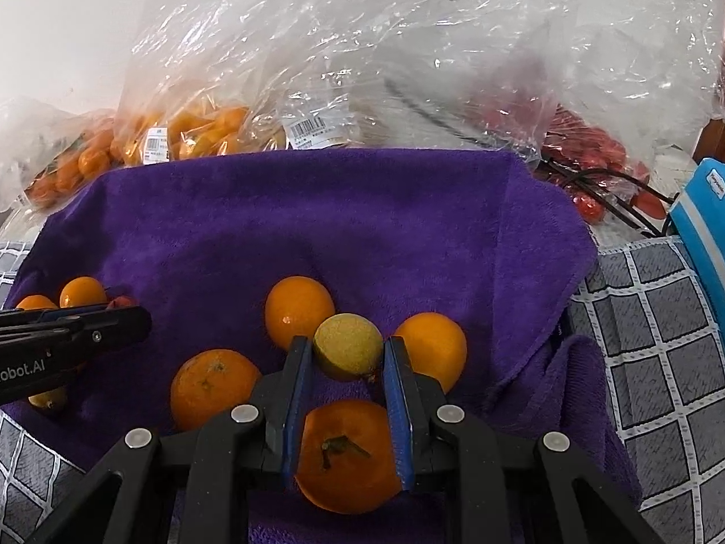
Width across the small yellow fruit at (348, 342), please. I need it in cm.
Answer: Around 2.3 centimeters across.
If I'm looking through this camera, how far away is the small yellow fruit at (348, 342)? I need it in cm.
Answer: Roughly 11.3 centimeters.
